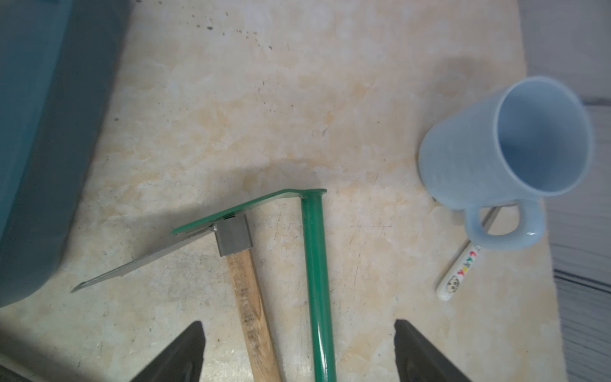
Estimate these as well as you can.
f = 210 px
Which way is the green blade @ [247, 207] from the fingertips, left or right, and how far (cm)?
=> I'd say 5.3 centimetres to the left.
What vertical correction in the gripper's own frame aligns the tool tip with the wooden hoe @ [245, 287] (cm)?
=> In the gripper's own frame, the vertical correction needed to align with the wooden hoe @ [245, 287] is 6.2 centimetres down.
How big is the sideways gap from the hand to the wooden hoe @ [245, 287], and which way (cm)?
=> For the wooden hoe @ [245, 287]: 5.1 centimetres to the left.
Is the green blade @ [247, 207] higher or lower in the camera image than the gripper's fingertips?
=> In the camera image, the green blade @ [247, 207] appears higher than the gripper's fingertips.
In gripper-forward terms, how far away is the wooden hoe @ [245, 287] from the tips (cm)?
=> That'd be 7.8 centimetres.
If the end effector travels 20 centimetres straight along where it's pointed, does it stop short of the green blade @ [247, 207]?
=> No
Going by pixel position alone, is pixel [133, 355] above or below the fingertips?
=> In the picture, pixel [133, 355] is below the fingertips.
